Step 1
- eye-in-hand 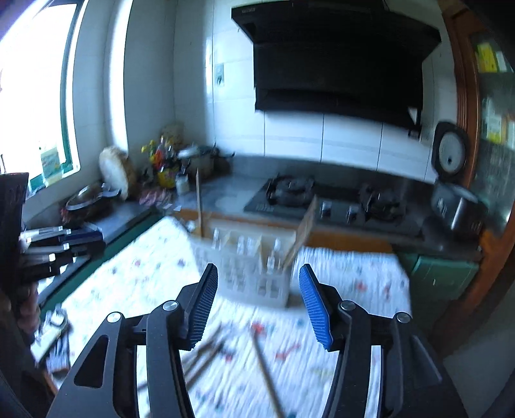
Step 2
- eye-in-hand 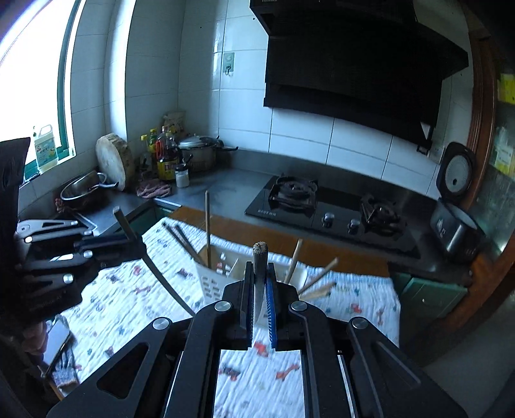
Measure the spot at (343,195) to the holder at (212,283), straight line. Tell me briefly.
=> 856 millimeters or so.
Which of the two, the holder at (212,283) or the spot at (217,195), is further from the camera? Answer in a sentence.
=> The spot at (217,195), it's more distant.
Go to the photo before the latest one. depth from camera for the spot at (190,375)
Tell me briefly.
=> Estimated at 231 millimeters.
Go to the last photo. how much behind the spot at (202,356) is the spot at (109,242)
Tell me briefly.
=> Estimated 61 millimeters.
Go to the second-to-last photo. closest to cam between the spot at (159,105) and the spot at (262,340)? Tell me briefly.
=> The spot at (262,340), by the look of it.
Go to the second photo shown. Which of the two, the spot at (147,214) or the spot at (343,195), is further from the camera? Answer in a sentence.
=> The spot at (343,195) is the more distant one.
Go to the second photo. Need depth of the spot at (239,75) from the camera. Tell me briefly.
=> 890 millimeters from the camera.
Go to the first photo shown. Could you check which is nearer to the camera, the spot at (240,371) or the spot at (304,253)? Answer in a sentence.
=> It's the spot at (240,371).
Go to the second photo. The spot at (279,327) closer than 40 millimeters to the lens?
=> No.
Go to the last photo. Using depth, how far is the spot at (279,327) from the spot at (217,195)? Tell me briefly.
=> Looks like 826 millimeters.
